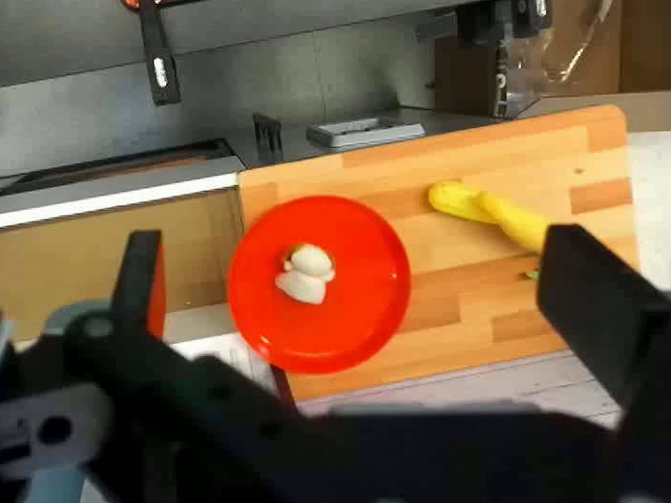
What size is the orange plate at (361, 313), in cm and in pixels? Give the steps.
Actual span ≈ 18.7 cm
Opposite edges: (227, 285), (411, 285)
Span in the image = 411 − 227 = 184 px
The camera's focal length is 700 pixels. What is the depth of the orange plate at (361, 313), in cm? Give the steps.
Depth = focal length × actual span / span in the image = 700 × 18.7 / 184 = 71.1 cm
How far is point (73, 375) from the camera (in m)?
0.108
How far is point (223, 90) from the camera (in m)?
1.315
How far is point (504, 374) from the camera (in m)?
0.746
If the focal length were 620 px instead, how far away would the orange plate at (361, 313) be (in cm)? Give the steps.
Depth = focal length × actual span / span in the image = 620 × 18.7 / 184 = 63.0 cm
